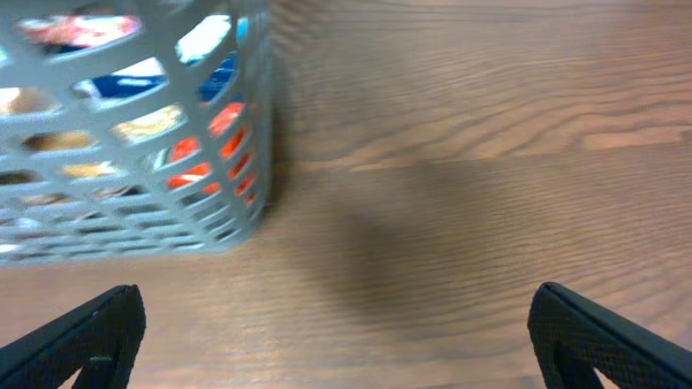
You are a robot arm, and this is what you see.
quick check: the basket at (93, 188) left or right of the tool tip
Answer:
Left.
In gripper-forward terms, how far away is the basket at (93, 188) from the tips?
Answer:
~7.7 cm.
